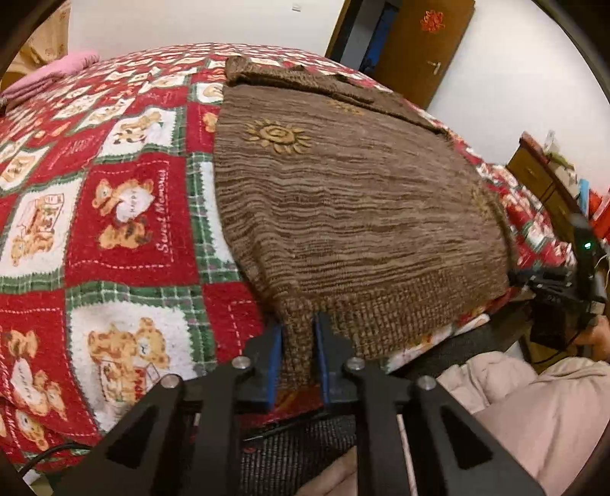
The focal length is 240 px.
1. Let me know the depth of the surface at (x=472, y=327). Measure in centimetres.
17.6
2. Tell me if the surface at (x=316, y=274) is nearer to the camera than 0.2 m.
Yep
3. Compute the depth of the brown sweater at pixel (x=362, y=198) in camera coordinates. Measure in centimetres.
16.4
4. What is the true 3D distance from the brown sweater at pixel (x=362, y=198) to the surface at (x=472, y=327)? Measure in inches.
6.6
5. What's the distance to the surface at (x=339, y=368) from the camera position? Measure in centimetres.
7.7
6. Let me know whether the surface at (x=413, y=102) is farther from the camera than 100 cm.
Yep
